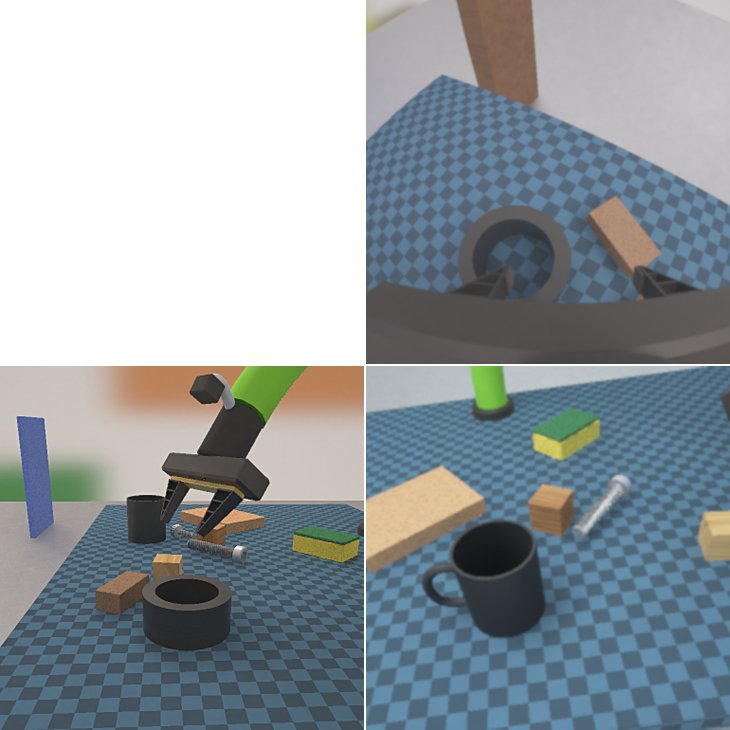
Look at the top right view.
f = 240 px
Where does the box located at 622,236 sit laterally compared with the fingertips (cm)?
5.5 cm to the right
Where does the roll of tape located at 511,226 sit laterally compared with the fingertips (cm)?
5.8 cm to the left
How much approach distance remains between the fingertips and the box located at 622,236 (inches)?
3.8 in
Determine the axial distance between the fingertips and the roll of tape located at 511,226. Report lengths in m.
0.103 m
